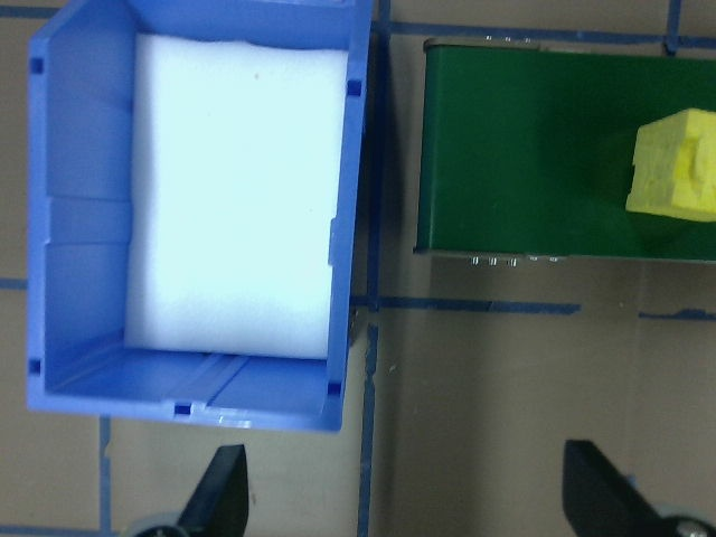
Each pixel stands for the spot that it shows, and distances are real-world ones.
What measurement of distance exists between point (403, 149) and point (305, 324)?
0.171 m

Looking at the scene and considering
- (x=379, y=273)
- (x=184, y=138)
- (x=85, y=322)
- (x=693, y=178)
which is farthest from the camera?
(x=379, y=273)

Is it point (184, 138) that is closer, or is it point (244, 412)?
point (244, 412)

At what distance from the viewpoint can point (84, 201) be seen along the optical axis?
0.358 meters

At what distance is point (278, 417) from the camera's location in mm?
329

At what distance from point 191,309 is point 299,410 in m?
0.145

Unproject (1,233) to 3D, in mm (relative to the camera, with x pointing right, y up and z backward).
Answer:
(-321, 32, -458)

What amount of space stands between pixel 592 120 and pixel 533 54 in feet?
0.209

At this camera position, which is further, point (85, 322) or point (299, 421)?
point (85, 322)

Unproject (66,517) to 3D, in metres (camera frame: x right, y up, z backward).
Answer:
(-0.278, -0.234, -0.485)

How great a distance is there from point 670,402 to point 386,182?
320 mm

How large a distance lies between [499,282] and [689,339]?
17.6 centimetres

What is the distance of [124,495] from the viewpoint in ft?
1.578

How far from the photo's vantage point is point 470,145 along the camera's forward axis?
0.375 meters

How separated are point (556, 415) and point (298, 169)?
314mm

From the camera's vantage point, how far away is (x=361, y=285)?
0.457m

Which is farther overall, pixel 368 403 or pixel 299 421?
pixel 368 403

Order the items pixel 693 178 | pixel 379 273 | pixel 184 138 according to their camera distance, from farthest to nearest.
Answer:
pixel 379 273, pixel 184 138, pixel 693 178

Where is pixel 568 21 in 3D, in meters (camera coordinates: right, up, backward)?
(0.173, 0.207, -0.433)

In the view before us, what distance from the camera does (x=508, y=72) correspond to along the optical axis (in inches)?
14.58

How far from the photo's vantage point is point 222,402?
0.341 meters

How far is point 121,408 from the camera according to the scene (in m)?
0.330

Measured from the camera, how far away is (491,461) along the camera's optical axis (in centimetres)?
47.0
